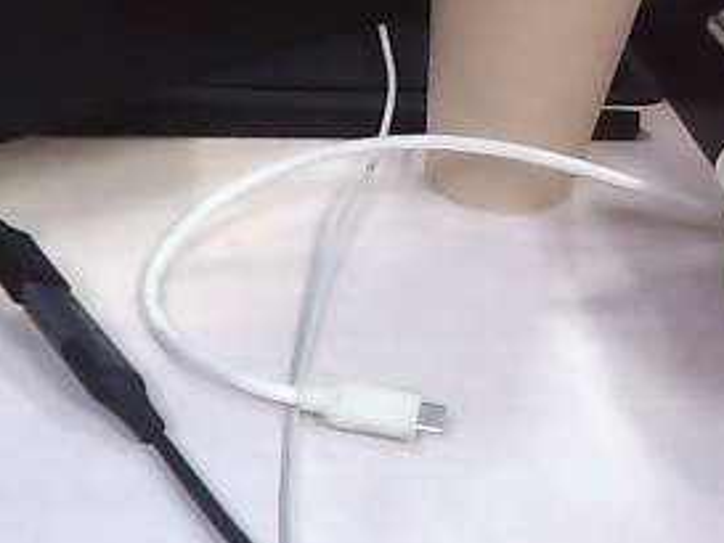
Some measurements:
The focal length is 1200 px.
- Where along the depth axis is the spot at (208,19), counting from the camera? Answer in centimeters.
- 37.2 centimeters
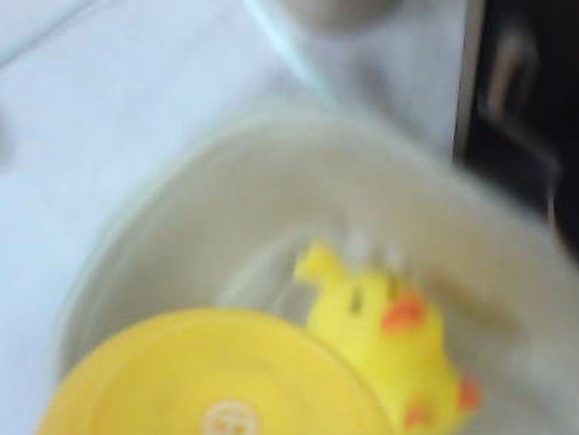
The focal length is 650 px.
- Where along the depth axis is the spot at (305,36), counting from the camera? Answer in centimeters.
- 24.7 centimeters
